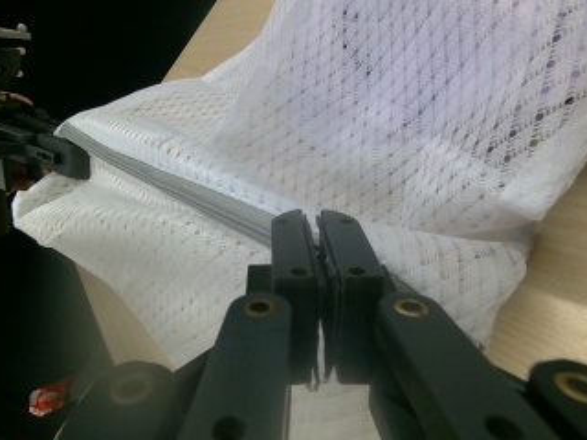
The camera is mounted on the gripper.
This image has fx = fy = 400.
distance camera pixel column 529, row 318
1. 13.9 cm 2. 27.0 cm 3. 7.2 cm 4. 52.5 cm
1
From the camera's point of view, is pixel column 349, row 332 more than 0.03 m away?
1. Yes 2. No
1
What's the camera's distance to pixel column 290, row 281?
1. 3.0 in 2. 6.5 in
1
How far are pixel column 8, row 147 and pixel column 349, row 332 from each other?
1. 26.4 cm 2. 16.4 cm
1
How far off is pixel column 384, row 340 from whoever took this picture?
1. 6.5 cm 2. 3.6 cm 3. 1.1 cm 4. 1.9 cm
1
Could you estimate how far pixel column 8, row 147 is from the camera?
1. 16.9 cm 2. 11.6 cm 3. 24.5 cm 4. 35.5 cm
3
